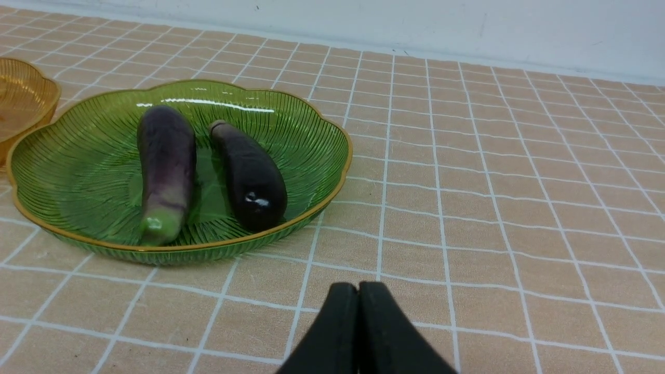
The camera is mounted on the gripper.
Tell me how far into the scene the surface at (284,94) sits, measured from the camera. In mm, please.
Approximately 457 mm.

So how far away from us is the surface at (427,198) in this picture in mm?
Approximately 404 mm.

Checking: how far is the surface at (616,24) from my camera right now in mm?
Approximately 668 mm.

I want to know how far the surface at (482,311) is from the camera. In mm, please.
Approximately 303 mm.

What's the z-distance of the surface at (601,242) from the camera in mm?
Approximately 373 mm.

